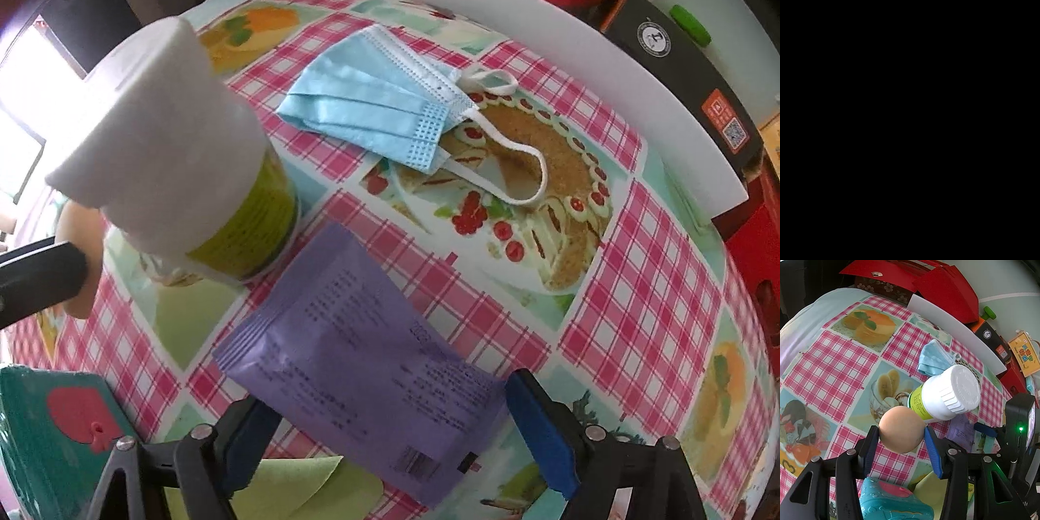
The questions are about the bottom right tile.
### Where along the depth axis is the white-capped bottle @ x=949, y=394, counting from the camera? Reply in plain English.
The distance between the lens and the white-capped bottle @ x=949, y=394 is 4 inches.

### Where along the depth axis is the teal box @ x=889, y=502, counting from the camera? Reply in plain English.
The distance between the lens and the teal box @ x=889, y=502 is 3 inches.

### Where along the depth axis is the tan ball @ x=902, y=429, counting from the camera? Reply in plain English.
The distance between the lens and the tan ball @ x=902, y=429 is 4 inches.

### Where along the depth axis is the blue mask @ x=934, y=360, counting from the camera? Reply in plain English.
The distance between the lens and the blue mask @ x=934, y=360 is 8 inches.

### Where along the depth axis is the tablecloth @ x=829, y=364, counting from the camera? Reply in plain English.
The distance between the lens and the tablecloth @ x=829, y=364 is 7 inches.

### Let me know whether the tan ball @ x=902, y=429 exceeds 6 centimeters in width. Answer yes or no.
no

